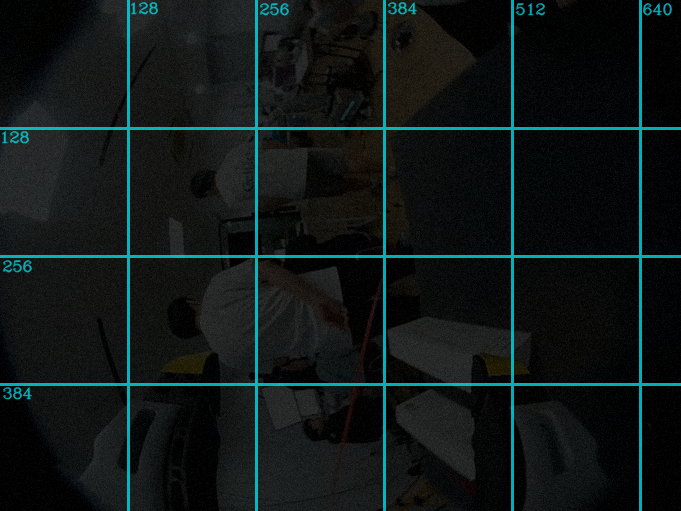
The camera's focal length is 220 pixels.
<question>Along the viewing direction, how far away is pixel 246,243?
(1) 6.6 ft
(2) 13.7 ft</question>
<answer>1</answer>
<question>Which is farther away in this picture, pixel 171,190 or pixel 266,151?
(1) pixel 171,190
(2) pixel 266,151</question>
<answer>1</answer>
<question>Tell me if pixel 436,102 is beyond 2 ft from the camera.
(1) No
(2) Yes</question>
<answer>1</answer>
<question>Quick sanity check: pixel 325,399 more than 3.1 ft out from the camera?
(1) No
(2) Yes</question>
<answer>2</answer>
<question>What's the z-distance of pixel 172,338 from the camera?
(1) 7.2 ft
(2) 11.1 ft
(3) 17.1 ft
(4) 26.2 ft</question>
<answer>1</answer>
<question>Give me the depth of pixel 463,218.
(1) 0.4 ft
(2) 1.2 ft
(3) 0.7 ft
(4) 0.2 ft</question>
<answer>2</answer>
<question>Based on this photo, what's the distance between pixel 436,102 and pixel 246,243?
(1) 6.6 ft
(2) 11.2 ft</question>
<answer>1</answer>
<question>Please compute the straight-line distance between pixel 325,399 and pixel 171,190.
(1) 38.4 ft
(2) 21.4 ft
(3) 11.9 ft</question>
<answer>3</answer>
